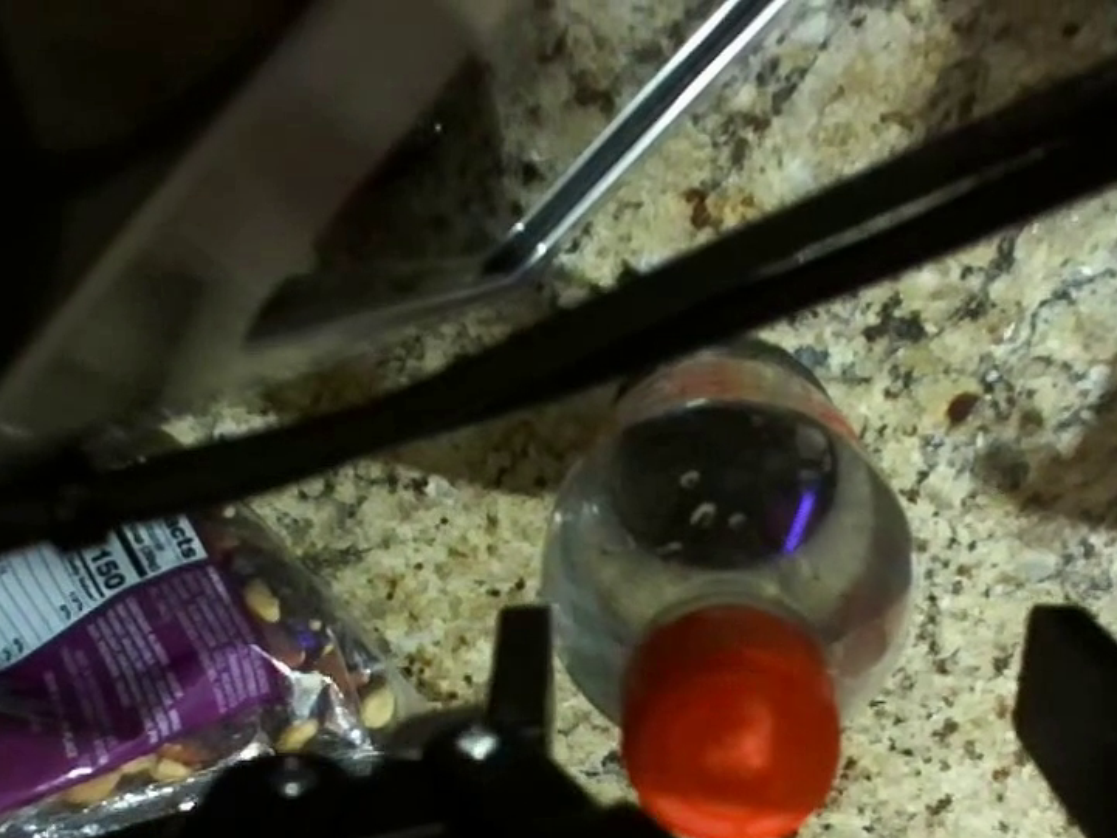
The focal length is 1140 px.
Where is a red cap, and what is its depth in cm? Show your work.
Position in the image: (730, 724)
Endpoints: (622, 726), (840, 726)
Span in pixels = 840 - 622 = 218 px
Physical span: about 2.8 cm
Distance = focal length * physical span / span in pixels = 1140 * 2.8 / 218 = 14.6 cm
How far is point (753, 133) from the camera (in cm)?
34.2
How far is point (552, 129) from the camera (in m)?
0.349
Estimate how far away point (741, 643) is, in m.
0.147
